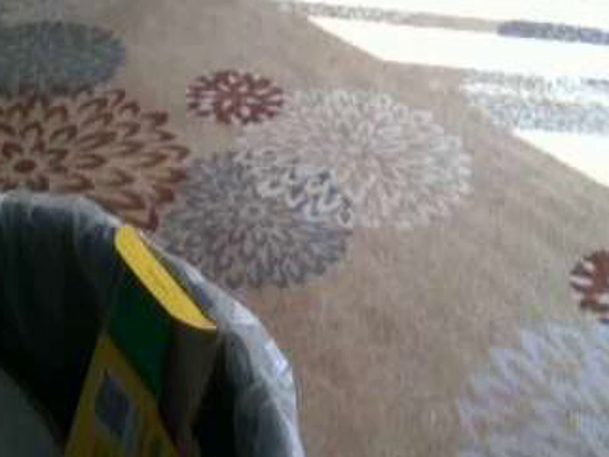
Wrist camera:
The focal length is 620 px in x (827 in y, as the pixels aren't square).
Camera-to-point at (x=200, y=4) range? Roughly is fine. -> Approximately 170cm.
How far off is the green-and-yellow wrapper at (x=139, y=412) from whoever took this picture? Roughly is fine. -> Approximately 19cm.
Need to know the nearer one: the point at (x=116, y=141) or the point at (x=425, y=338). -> The point at (x=425, y=338).
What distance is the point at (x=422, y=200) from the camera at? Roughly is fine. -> Approximately 109cm.
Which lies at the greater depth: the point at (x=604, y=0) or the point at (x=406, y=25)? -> The point at (x=604, y=0).
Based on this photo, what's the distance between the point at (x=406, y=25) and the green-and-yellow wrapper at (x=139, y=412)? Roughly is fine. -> Approximately 162cm.
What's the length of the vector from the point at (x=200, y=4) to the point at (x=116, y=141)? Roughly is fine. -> Approximately 65cm.
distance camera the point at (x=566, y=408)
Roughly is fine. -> Approximately 78cm.
